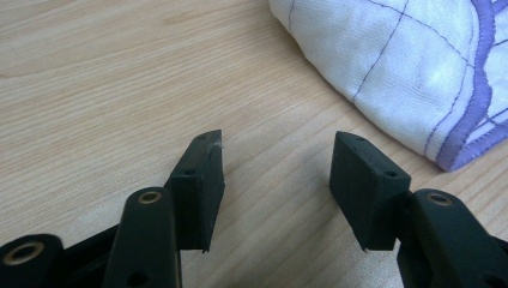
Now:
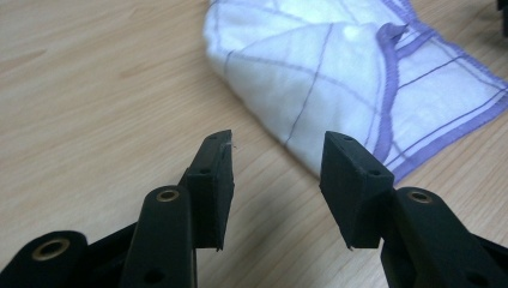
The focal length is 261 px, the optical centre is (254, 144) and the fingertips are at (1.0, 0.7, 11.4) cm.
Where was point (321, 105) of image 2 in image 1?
[404, 50]
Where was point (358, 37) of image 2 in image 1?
out of view
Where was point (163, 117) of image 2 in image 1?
[211, 65]
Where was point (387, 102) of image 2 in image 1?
[481, 55]
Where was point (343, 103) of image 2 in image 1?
[431, 50]
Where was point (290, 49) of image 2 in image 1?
out of view
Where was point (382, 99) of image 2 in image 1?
[475, 51]
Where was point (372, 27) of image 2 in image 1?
out of view
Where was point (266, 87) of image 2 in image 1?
[340, 27]
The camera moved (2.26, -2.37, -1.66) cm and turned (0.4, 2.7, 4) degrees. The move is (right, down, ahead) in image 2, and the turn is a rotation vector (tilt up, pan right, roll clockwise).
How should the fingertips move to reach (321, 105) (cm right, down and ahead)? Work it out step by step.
Match in image 1: (404, 50)
Lens distortion: small
Corrected for the turn = (404, 50) rotated by (-0.4, -2.7, -4) degrees = (381, 45)
Disparity in x = 381 - 321 = 60 px
Pixels from centre = 381 - 254 = 127 px
Depth = (focal length · move right - pixels from centre · move ahead) / disparity = (261 · 2.26 - 127 · (-1.66)) / 60 = (589.86 - (-210.82)) / 60 = 800.68 / 60 = 13.3 cm
Right of the camera = (x - centre x) · depth / focal length = (321 - 254) · 13.3 / 261 = 3.4 cm
Down from the camera = (y - centre y) · depth / focal length = (105 - 144) · 13.3 / 261 = -2.0 cm
From the fingertips = (right, down, depth) - fingertips = (3.4, -2.0, 13.3) - (1.0, 0.7, 11.4) = (2.4, -2.7, 1.9) cm
Is that point where the fingertips would close? no
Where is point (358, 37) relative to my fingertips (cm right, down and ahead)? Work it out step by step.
Match in image 1: out of view, so can't triangulate
Estimated depth ≈ 14.3 cm
Right of the camera = (x - centre x) · depth / focal length = (358 - 254) · 14.3 / 261 = 5.7 cm
Down from the camera = (y - centre y) · depth / focal length = (37 - 144) · 14.3 / 261 = -5.9 cm
From the fingertips = (right, down, depth) - fingertips = (5.7, -5.9, 14.3) - (1.0, 0.7, 11.4) = (4.7, -6.6, 2.9) cm
Is that point where the fingertips would close? no
